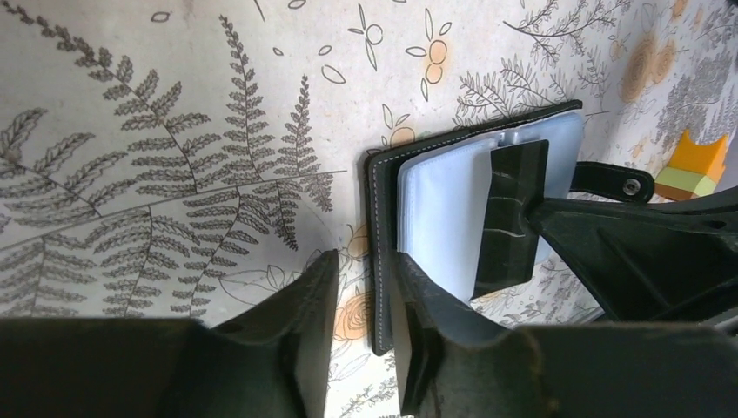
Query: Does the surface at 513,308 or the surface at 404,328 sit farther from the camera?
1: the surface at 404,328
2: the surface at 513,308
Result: 2
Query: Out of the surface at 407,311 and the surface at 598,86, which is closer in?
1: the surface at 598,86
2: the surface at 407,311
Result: 2
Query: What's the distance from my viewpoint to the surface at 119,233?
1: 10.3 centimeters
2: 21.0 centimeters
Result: 1
